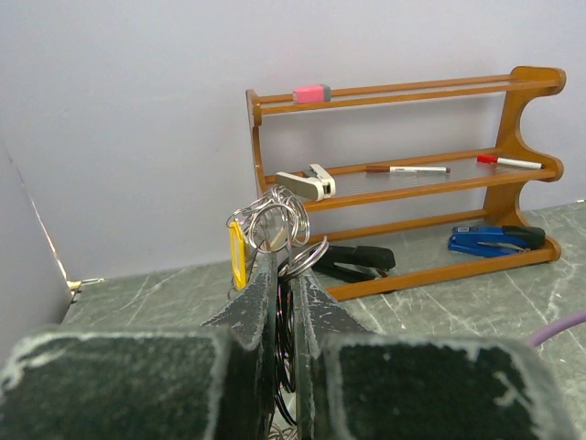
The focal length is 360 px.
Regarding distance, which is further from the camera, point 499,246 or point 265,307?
point 499,246

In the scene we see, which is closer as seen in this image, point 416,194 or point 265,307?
point 265,307

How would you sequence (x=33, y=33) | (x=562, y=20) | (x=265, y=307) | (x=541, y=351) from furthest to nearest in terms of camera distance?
(x=562, y=20)
(x=33, y=33)
(x=541, y=351)
(x=265, y=307)

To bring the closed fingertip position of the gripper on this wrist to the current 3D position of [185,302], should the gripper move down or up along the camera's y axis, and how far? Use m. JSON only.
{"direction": "down", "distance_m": 0.115}

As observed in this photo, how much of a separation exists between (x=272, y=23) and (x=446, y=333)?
525 mm

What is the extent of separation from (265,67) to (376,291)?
1.311 feet

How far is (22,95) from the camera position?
0.529m

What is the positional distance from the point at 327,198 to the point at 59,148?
435 mm

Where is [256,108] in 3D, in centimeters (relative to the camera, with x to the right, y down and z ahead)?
(-4.8, -15.4, 48.6)

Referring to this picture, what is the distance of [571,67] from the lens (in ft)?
2.220

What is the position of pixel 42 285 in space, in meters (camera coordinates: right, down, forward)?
(-0.413, 0.104, 0.587)

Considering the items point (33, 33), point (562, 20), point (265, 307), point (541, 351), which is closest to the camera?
point (265, 307)

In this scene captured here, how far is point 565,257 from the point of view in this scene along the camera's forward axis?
2.094 feet

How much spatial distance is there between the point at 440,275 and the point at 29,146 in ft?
2.279

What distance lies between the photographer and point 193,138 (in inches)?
23.68

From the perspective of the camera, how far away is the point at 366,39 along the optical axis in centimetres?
58.3

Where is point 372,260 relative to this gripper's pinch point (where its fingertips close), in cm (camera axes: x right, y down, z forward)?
(12.6, 4.2, 42.3)

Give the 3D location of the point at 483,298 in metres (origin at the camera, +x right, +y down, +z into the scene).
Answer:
(0.301, 0.119, 0.558)

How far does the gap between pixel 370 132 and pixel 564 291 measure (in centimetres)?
41.0

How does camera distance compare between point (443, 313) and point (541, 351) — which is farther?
point (443, 313)

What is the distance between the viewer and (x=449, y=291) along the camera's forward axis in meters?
0.580

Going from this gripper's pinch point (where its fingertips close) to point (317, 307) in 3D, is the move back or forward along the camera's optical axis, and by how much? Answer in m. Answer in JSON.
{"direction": "back", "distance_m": 0.054}

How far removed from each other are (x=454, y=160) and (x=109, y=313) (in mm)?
667

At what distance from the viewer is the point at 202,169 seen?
627 mm

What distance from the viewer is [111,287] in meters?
0.646

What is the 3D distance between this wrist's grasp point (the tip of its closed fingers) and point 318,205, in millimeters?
380

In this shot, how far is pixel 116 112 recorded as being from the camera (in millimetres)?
562
